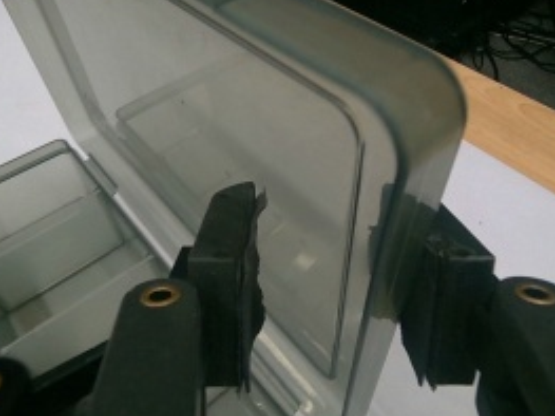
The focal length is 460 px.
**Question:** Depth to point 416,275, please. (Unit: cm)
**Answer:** 8.2 centimetres

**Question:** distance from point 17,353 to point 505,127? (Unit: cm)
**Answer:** 31.6 centimetres

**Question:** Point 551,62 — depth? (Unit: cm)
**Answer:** 145.7 centimetres

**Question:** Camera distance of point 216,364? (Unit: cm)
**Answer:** 7.4 centimetres

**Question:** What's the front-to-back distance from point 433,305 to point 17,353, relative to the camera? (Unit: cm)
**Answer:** 9.1 centimetres

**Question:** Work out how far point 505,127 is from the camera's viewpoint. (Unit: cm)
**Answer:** 32.0 centimetres

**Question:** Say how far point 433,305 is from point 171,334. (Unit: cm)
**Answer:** 4.3 centimetres

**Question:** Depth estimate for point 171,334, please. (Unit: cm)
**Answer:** 5.9 centimetres

